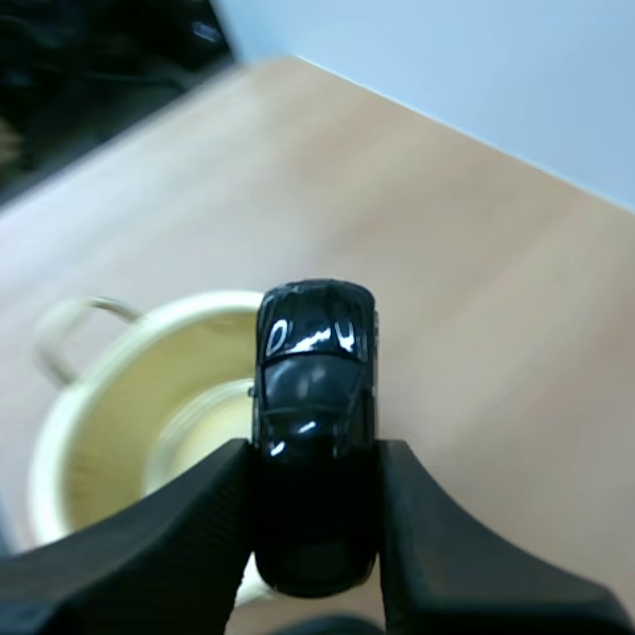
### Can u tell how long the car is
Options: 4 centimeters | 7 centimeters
7 centimeters

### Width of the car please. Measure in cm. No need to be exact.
3 centimeters

